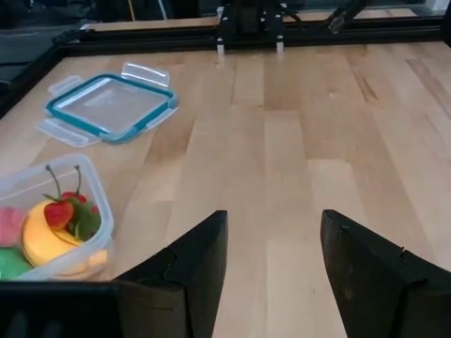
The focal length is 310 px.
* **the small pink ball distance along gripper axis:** 11.3cm
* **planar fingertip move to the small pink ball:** 20.5cm to the left, 7.0cm down
